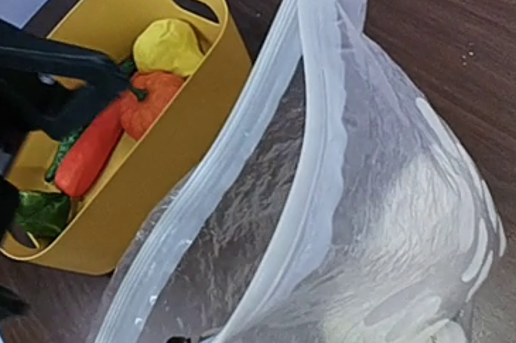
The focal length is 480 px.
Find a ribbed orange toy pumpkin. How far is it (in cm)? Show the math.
Position in the image: (136, 106)
Endpoints: (123, 125), (165, 72)
Apparent span = sqrt((165 - 123)^2 + (125 - 72)^2) = 68 px
Real span ≈ 7.0 cm
Distance = focal length * real span / apparent span = 480 * 7.0 / 68 = 49.4 cm
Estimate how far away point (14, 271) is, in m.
0.528
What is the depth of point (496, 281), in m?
0.303
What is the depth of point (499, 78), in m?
0.380
